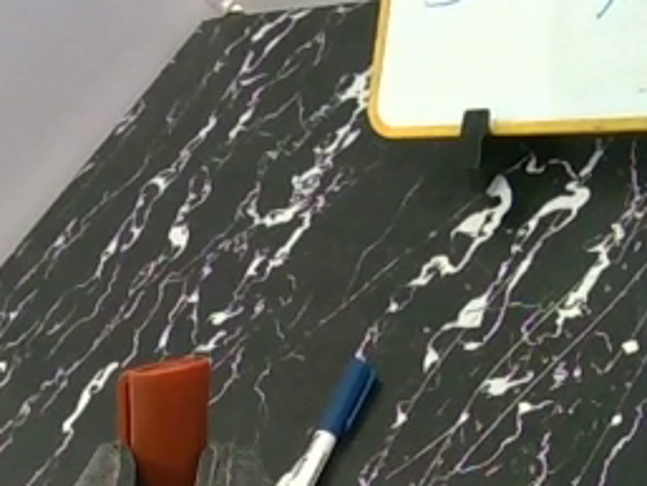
Going by depth from the camera, is point (180,386) the nearer one relative to point (466,426)? Yes or no?
Answer: yes
What is the Euclidean distance between point (195,298) and point (180,386)? (Unit: mm)
Answer: 458
Which one's nearer, point (557,207) or point (308,147)?
Answer: point (557,207)
Of point (580,454) and point (195,298), which sits deeper in the scene?
Answer: point (195,298)
